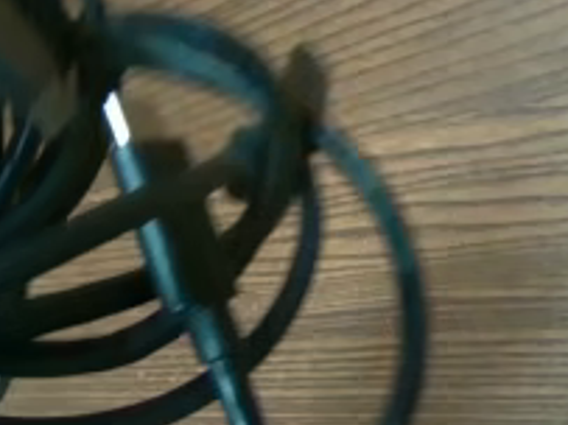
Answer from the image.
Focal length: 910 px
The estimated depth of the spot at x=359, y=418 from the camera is 367 millimeters.
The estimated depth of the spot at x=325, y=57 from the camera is 411 millimeters.
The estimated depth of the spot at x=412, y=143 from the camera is 377 millimeters.
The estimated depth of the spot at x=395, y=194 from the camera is 377 millimeters.
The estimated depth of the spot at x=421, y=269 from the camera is 363 millimeters.
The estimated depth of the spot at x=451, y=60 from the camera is 374 millimeters.
